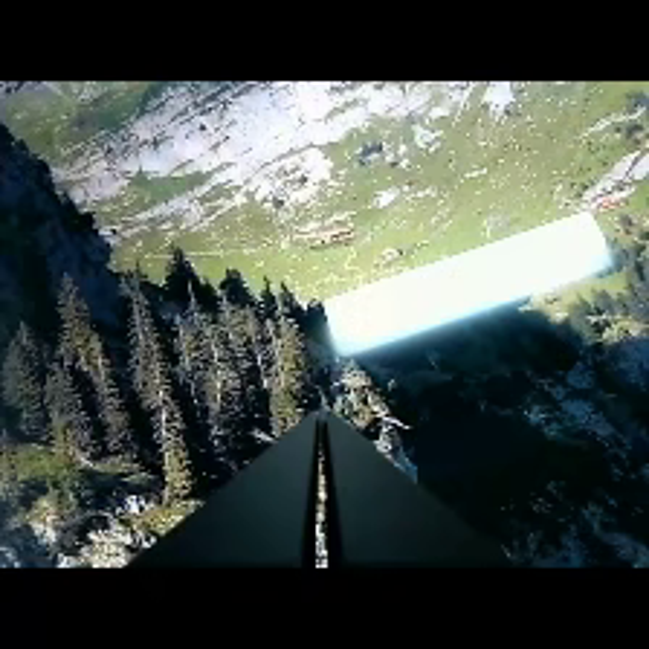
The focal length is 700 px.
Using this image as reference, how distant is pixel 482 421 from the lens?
57.3 centimetres

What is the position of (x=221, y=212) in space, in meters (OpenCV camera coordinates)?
(-0.079, -0.120, 0.680)

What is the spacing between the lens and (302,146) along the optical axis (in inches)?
27.43

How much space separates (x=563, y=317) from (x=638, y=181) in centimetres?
15.7

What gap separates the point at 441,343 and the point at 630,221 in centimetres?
20.8

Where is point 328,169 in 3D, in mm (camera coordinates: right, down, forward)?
(25, -163, 684)

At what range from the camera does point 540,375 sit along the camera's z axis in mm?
585

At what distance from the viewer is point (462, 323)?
612mm

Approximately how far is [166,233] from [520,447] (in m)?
0.380

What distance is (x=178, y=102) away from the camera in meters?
0.730

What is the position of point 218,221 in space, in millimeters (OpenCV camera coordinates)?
(-82, -111, 677)

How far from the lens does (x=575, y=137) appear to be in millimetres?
665

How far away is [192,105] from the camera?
0.727 m

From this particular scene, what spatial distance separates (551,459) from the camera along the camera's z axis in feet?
1.808

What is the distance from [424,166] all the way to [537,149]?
10.9 cm

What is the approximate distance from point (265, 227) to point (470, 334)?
0.219 metres

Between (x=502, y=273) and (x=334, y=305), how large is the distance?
15.4 centimetres

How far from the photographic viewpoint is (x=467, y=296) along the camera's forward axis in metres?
0.624
